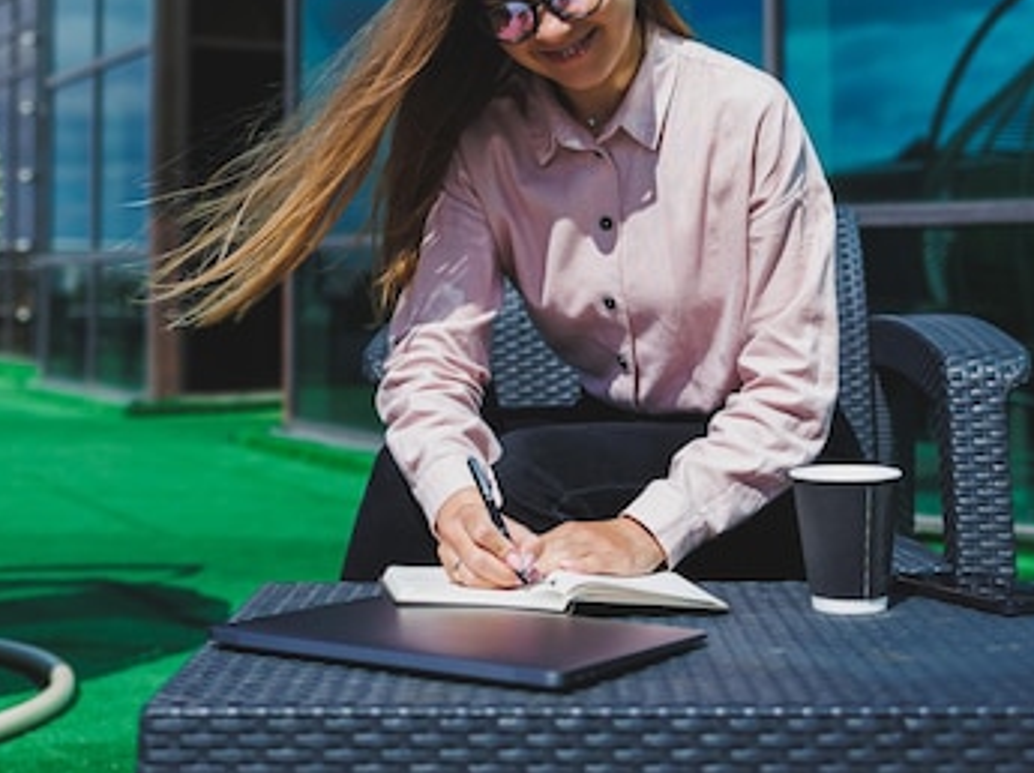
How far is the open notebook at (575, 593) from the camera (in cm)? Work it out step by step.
Opposite edges: (381, 588), (710, 593)
Real size ≈ 26.6 cm
Size in pixels = sqrt((710 - 381)^2 + (593 - 588)^2) = 329 px
Focal length ≈ 1780 px
Depth = focal length * real size / size in pixels = 1780 * 26.6 / 329 = 143.9 cm
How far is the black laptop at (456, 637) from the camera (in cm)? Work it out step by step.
Opposite edges: (231, 621), (659, 662)
Real size ≈ 31.0 cm
Size in pixels = sqrt((659 - 231)^2 + (662 - 621)^2) = 430 px
Depth = focal length * real size / size in pixels = 1780 * 31.0 / 430 = 128.3 cm
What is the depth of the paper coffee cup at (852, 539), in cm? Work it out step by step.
Opposite edges: (846, 463), (846, 616)
Real size ≈ 12.5 cm
Size in pixels = 616 - 463 = 153 px
Depth = focal length * real size / size in pixels = 1780 * 12.5 / 153 = 145.4 cm
